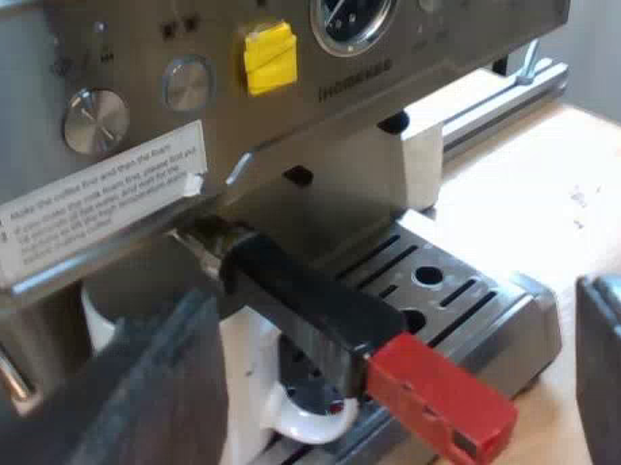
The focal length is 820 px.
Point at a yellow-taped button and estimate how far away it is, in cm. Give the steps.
Position in the image: (269, 58)
Endpoints: (265, 26), (276, 90)
Size in pixels = sqrt((276 - 265)**2 + (90 - 26)**2) = 65 px
True size ~ 2.1 cm
Depth = focal length * true size / size in pixels = 820 * 2.1 / 65 = 26.5 cm
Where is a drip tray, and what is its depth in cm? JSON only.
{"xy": [456, 289], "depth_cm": 49.6}
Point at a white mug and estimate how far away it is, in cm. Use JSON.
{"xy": [249, 391], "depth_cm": 36.6}
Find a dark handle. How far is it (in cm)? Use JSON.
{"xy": [307, 296], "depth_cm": 27.8}
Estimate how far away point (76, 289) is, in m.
0.378
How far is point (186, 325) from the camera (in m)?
0.102
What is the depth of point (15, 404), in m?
0.379
